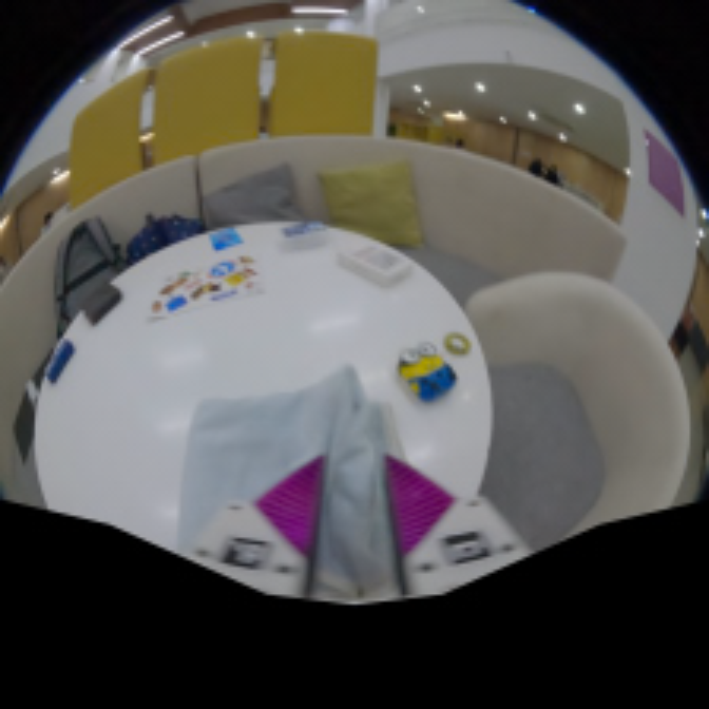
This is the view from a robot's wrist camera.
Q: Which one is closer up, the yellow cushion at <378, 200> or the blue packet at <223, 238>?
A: the blue packet
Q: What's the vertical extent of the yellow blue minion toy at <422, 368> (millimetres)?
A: 29 mm
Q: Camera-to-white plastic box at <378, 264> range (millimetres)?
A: 454 mm
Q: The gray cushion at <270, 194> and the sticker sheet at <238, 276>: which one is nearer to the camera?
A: the sticker sheet
